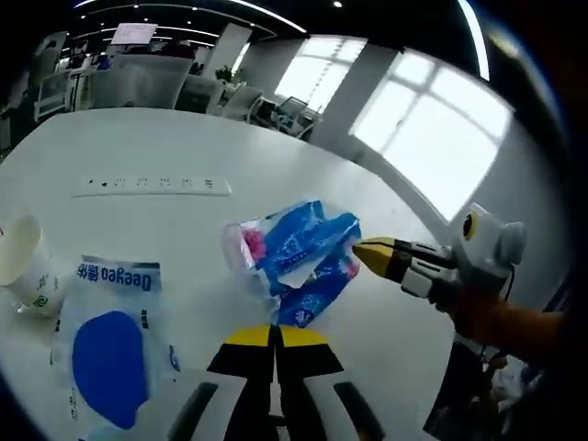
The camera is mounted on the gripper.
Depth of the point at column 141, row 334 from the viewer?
125 millimetres from the camera.

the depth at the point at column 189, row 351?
Close to 142 millimetres.

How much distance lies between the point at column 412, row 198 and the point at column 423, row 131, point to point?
The distance is about 787 millimetres.

